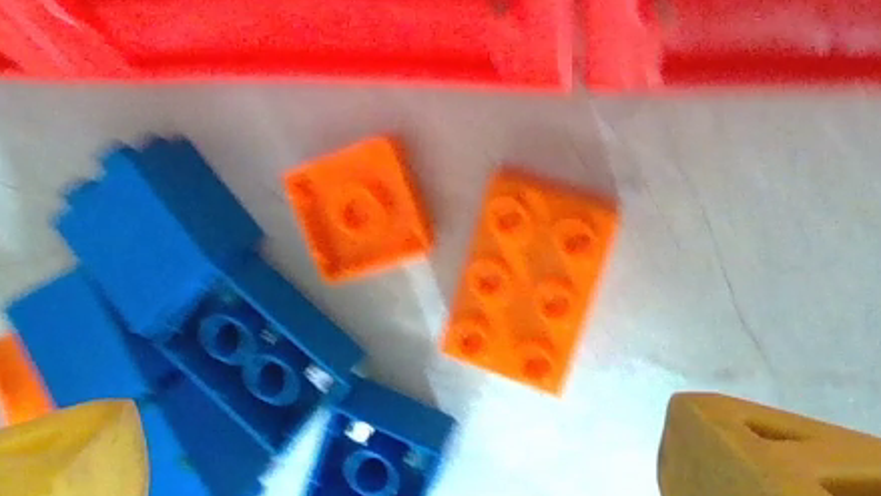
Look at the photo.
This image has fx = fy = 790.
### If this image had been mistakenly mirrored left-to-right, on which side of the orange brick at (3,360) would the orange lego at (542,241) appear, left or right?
Left

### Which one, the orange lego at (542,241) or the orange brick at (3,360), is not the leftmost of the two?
The orange lego

